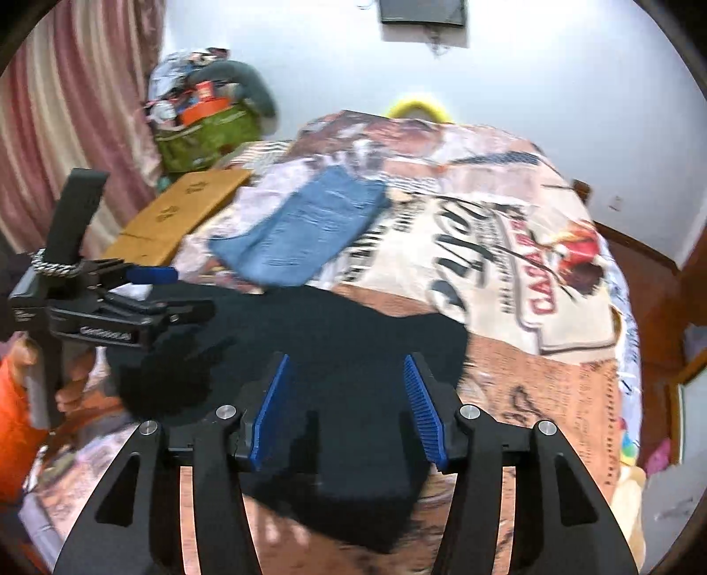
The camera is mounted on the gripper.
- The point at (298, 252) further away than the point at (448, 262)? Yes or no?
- Yes
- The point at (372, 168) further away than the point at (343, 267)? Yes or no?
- Yes
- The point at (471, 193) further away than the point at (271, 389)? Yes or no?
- Yes
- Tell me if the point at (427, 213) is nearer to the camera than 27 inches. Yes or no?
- Yes
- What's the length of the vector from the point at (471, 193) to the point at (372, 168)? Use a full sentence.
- The vector from the point at (471, 193) to the point at (372, 168) has a length of 8.8 inches.
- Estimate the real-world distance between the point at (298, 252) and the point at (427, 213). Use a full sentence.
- The actual distance between the point at (298, 252) and the point at (427, 213) is close to 8.2 inches.
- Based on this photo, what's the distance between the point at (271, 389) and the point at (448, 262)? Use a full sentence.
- The direct distance between the point at (271, 389) and the point at (448, 262) works out to 10.9 inches.
